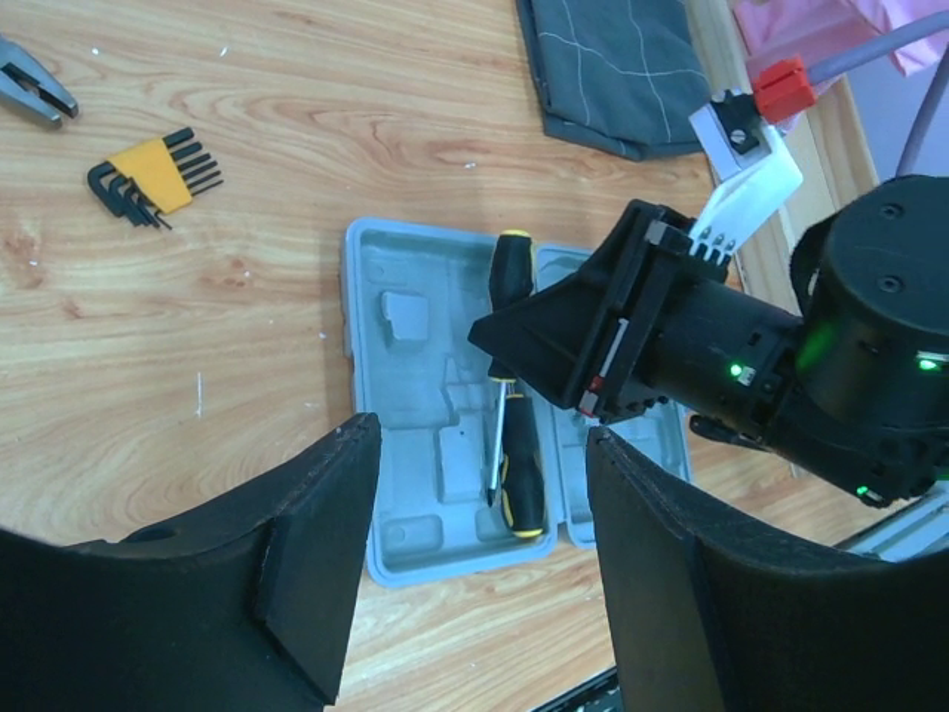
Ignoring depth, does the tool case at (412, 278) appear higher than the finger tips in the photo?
Yes.

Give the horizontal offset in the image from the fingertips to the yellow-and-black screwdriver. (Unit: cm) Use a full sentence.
Taken left-right from the claw, the yellow-and-black screwdriver is located 1.7 cm right.

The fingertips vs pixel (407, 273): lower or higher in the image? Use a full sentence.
In the image, the fingertips appear lower than pixel (407, 273).

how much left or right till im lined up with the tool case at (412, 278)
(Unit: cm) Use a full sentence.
Measured left/right from the fingertips, the tool case sits 4.7 cm left.

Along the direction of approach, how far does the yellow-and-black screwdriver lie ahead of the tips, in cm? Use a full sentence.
Projected onto the approach axis, the distance from the fingertips to the yellow-and-black screwdriver comes to 8.8 cm.

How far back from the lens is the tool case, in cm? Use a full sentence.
The depth at the tool case is 35.6 cm.

